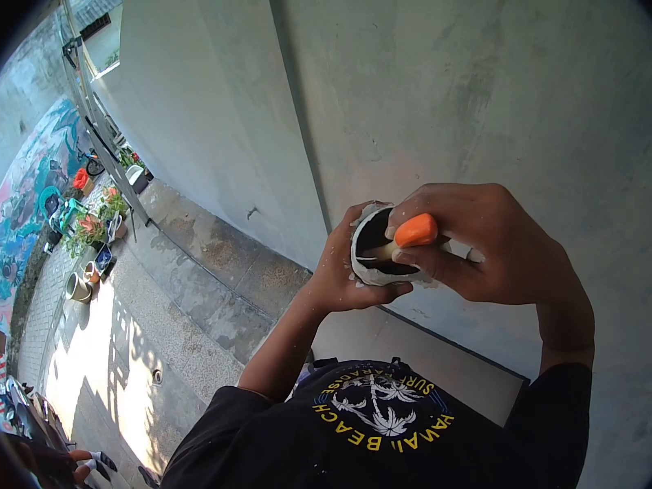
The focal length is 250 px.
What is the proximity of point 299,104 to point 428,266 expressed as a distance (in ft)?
1.663

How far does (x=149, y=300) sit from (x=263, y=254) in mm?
1130

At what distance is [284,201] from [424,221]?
2.937ft

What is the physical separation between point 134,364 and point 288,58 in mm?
2260

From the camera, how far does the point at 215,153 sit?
3.591 ft

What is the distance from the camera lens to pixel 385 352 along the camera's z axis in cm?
123.5

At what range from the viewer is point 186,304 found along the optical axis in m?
1.655

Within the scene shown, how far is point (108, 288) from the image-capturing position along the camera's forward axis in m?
1.786

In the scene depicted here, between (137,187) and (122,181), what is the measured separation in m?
0.824

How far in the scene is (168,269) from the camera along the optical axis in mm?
1838

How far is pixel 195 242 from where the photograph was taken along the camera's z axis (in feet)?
6.374

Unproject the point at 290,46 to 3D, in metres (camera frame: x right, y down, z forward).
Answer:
(-0.079, -0.395, 0.383)

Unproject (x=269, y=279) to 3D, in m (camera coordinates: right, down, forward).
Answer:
(-0.392, 0.239, 1.685)

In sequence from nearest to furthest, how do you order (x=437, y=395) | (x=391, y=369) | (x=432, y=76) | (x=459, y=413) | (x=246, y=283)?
(x=459, y=413) → (x=437, y=395) → (x=432, y=76) → (x=391, y=369) → (x=246, y=283)

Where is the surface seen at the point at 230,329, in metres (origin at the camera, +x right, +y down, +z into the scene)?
(-0.645, 0.565, 1.527)

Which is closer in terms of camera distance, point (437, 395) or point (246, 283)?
point (437, 395)

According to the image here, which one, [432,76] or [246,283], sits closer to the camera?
[432,76]

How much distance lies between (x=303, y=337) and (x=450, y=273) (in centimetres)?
24.6

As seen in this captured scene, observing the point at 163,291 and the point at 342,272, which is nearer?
the point at 342,272

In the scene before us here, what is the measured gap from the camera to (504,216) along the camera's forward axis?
11.5 cm

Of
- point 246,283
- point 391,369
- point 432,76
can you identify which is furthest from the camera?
point 246,283

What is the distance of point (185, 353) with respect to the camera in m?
1.466

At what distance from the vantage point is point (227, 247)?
189.8cm
